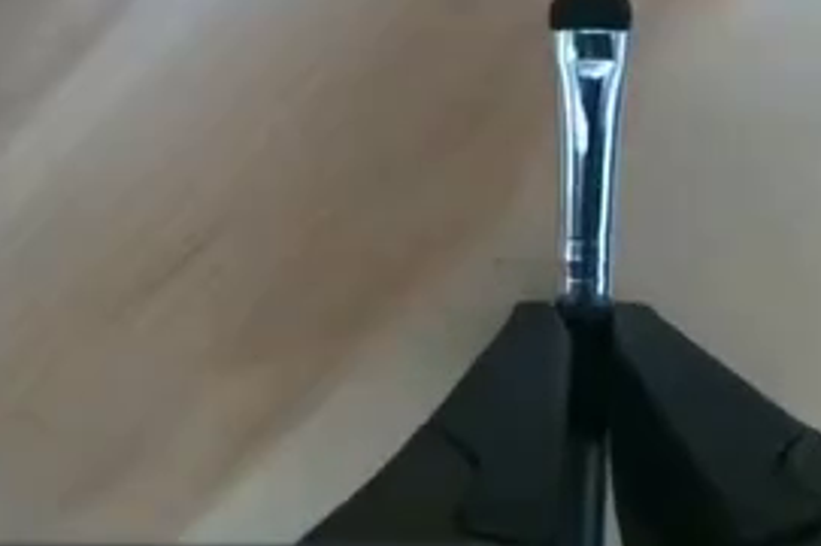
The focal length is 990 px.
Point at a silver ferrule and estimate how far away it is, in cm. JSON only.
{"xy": [592, 50], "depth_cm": 10.0}
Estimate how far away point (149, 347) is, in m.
0.107
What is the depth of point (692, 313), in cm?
11.3
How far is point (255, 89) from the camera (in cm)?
10.4
